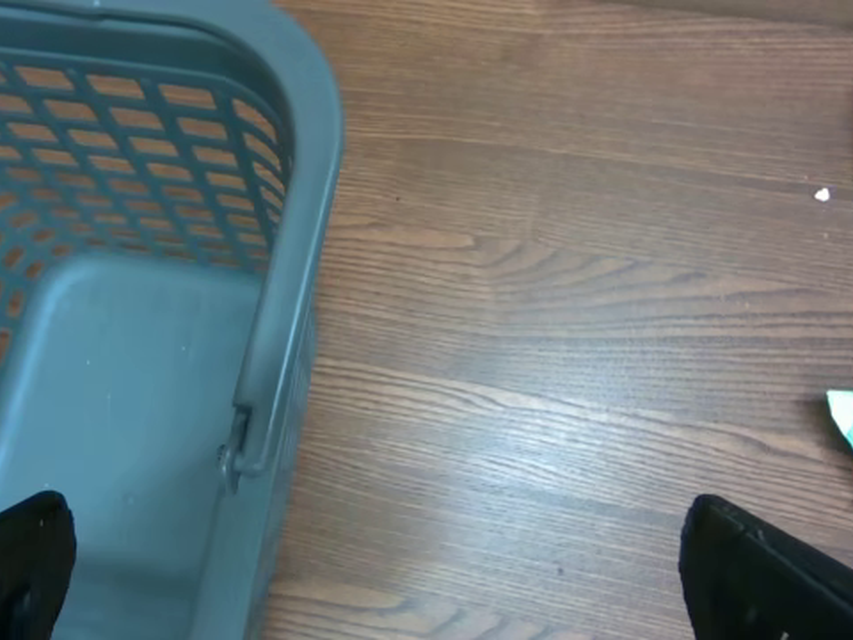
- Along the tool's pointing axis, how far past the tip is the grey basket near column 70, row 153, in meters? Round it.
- 0.26 m
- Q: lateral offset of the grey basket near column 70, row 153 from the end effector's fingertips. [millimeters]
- 169 mm left
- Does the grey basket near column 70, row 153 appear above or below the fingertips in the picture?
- above
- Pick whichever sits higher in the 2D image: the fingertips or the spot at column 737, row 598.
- the fingertips
